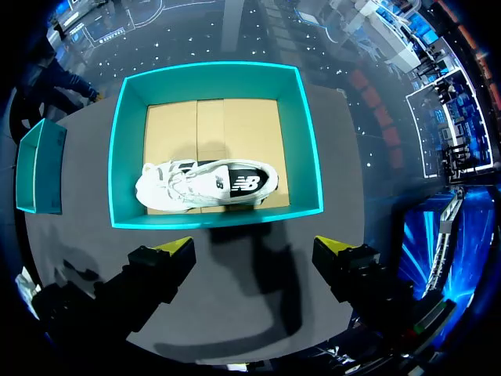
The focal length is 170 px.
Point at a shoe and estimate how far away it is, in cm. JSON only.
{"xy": [178, 186], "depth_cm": 27.1}
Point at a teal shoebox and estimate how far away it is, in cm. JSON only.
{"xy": [218, 80], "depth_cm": 30.8}
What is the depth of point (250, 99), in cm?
40.2
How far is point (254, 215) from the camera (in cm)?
27.0
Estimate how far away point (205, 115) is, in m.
0.378
